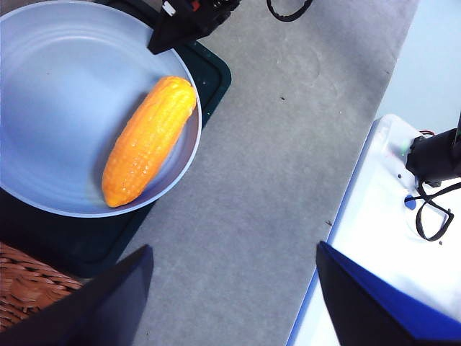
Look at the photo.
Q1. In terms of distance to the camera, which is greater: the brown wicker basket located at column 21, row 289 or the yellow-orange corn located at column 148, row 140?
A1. yellow-orange corn

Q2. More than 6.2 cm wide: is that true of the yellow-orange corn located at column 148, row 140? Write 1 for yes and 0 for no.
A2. 0

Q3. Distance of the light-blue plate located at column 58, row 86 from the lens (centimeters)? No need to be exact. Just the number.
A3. 32

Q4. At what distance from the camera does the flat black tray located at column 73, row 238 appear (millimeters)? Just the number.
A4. 295

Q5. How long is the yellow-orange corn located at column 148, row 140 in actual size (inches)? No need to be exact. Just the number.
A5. 5

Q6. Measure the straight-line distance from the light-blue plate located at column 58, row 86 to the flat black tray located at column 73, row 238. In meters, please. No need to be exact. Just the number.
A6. 0.15

